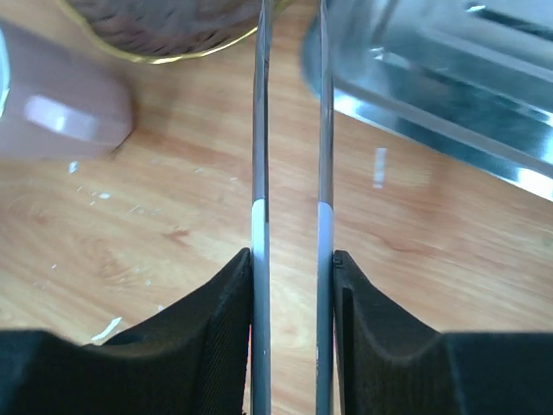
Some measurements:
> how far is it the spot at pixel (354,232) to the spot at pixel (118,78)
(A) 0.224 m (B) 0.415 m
A
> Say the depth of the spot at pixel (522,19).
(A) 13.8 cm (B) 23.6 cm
B
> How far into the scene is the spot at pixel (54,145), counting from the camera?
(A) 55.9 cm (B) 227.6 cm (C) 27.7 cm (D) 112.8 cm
C
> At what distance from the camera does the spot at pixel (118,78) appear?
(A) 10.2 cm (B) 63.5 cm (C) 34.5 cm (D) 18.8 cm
C
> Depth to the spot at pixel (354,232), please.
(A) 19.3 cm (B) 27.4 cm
B
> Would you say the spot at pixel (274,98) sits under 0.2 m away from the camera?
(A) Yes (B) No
B
